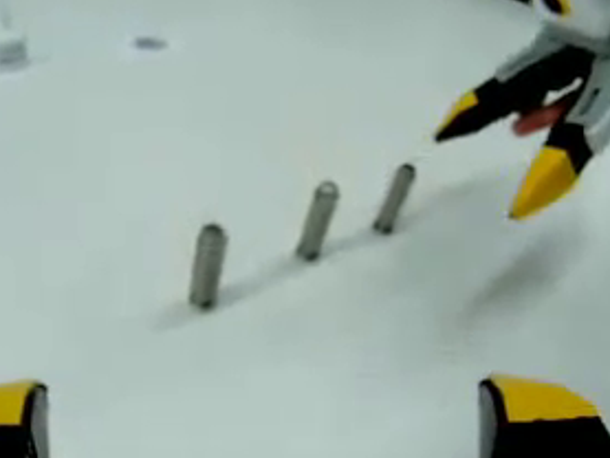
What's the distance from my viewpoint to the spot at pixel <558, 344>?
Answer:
roughly 0.298m
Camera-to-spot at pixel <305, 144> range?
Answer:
roughly 0.411m
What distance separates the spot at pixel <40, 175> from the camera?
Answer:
roughly 0.303m
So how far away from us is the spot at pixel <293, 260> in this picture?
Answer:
roughly 0.306m
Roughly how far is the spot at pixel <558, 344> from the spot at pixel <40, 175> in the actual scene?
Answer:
roughly 0.397m
